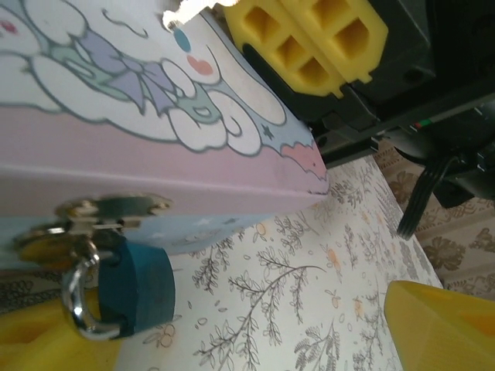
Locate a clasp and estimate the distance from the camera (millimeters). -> <104, 209>, 58 mm
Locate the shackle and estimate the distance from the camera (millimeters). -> <78, 305>, 67 mm
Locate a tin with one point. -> <117, 139>
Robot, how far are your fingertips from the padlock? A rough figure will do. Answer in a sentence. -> The padlock lies roughly 36 mm from the fingertips.
